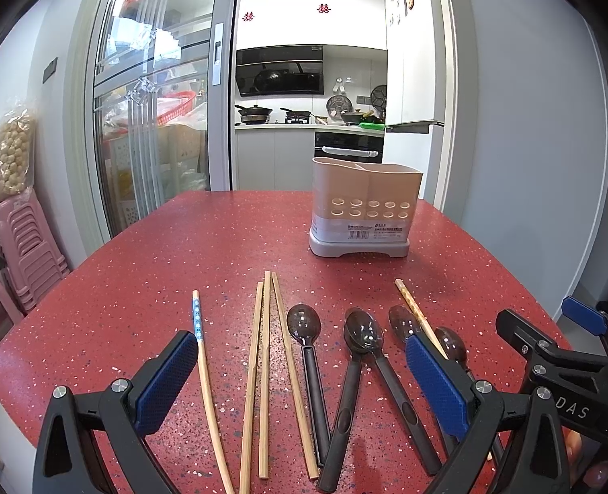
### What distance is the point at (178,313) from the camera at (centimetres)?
about 24.5 cm

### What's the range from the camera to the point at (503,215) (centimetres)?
about 58.0 cm

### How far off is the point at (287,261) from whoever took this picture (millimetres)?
about 358 mm

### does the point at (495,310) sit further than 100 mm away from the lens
yes

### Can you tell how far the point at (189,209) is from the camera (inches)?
about 24.1 in

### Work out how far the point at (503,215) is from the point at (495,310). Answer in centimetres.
about 52.5 cm

